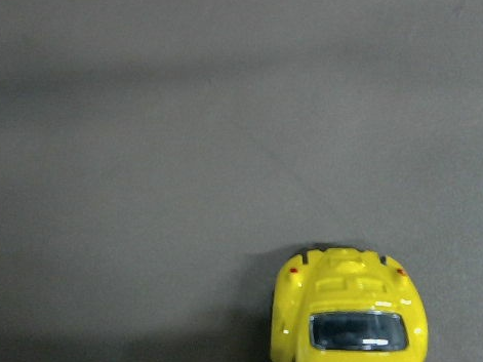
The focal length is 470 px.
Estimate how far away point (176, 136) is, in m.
0.17
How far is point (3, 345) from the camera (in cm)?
16.2
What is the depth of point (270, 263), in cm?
16.2
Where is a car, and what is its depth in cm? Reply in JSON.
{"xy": [348, 324], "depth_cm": 12.8}
